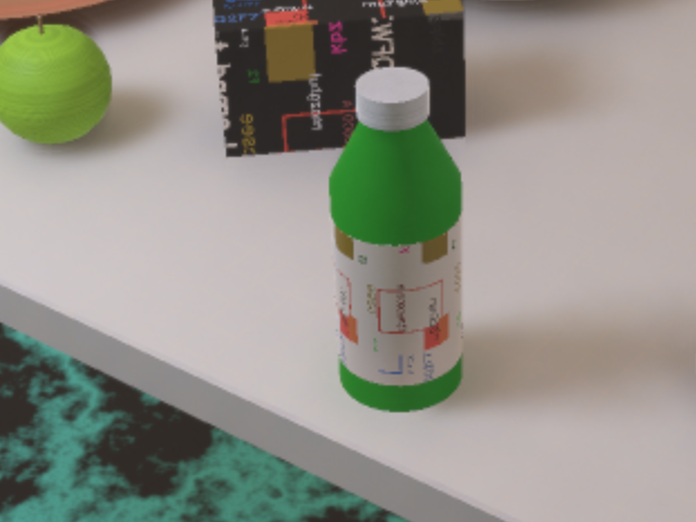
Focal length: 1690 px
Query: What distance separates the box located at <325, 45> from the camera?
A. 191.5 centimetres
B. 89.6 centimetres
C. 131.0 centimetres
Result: B. 89.6 centimetres
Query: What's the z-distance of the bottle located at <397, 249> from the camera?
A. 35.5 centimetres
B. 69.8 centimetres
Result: B. 69.8 centimetres
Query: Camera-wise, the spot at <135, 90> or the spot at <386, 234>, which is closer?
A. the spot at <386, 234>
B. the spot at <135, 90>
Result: A. the spot at <386, 234>
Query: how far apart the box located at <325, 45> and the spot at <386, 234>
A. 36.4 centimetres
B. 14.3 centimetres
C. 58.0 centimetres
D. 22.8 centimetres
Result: D. 22.8 centimetres
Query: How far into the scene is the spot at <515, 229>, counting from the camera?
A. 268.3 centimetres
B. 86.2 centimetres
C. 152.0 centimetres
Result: B. 86.2 centimetres
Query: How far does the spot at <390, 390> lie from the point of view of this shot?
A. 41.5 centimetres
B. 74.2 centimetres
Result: B. 74.2 centimetres
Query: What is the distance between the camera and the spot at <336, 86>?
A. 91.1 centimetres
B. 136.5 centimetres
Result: A. 91.1 centimetres
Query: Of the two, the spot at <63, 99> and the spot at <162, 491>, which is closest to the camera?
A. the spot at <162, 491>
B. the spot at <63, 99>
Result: B. the spot at <63, 99>
